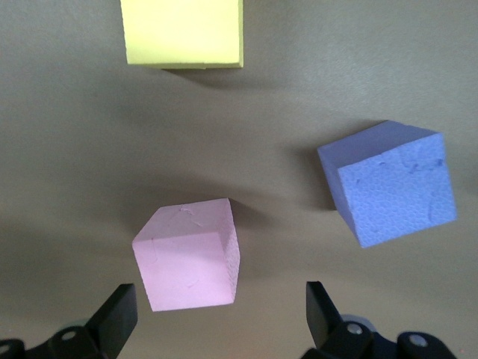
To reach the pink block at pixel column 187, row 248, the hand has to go left.
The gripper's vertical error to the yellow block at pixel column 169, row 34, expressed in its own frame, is 13.9 centimeters up.
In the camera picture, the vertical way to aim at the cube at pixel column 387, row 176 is up.
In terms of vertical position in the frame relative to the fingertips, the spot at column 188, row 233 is further up.
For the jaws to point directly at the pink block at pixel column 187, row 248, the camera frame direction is up.
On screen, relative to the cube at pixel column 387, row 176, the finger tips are lower.
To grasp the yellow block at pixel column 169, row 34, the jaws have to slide left.
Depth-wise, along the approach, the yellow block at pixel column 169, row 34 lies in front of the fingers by 0.8 centimeters.
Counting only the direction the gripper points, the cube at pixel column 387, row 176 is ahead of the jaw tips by 1.5 centimeters.
